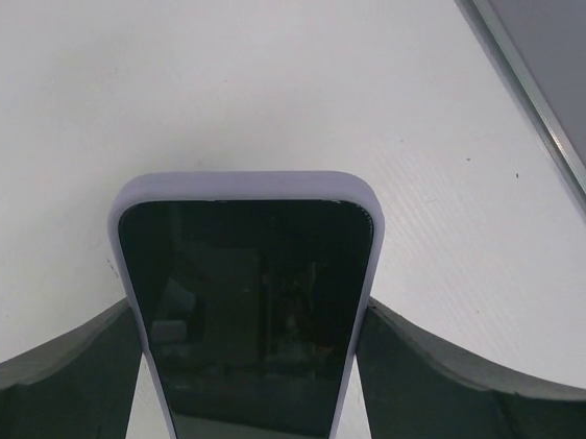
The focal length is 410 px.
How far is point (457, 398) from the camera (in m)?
0.07
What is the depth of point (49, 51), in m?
0.27
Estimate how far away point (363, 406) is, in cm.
27.1
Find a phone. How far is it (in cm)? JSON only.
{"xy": [246, 266], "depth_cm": 11.9}
